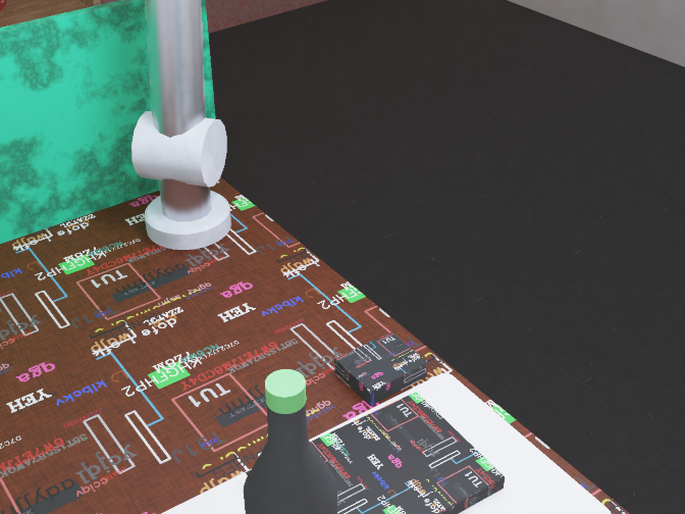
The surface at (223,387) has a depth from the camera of 1.123 m.
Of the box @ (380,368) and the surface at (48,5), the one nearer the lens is the box @ (380,368).
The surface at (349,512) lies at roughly 0.945 m from the camera.
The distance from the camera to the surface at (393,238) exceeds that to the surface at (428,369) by 1.583 m.
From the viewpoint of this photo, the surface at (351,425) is 1.044 m away.
